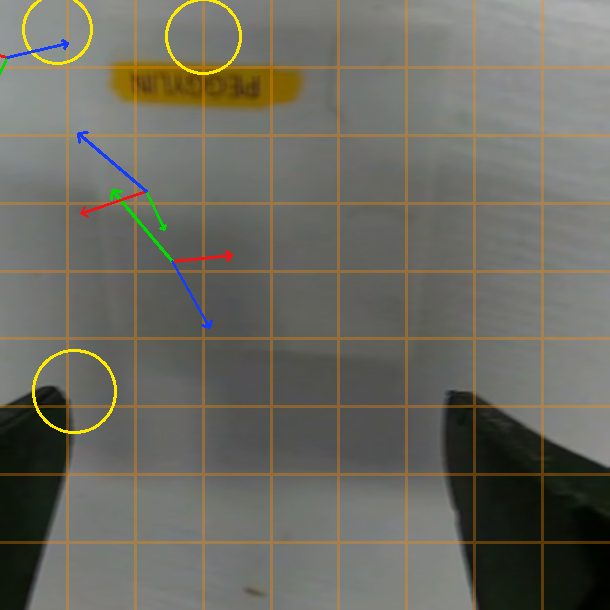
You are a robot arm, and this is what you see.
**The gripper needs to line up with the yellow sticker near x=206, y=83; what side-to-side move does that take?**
11 mm left

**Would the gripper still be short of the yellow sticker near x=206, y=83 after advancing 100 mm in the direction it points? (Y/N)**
N

